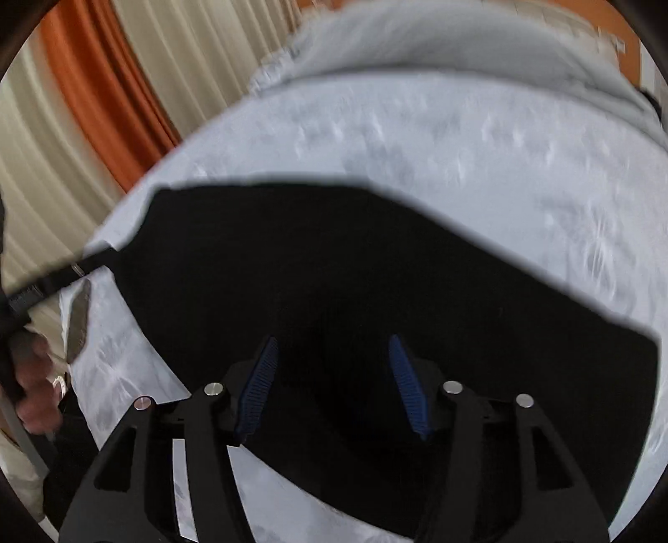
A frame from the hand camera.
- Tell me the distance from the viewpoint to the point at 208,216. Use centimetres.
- 28.9 cm
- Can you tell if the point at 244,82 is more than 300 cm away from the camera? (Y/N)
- N
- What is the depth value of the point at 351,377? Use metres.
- 0.150 m
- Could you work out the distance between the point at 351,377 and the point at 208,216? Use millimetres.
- 255 mm
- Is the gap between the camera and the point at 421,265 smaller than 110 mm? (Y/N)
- N
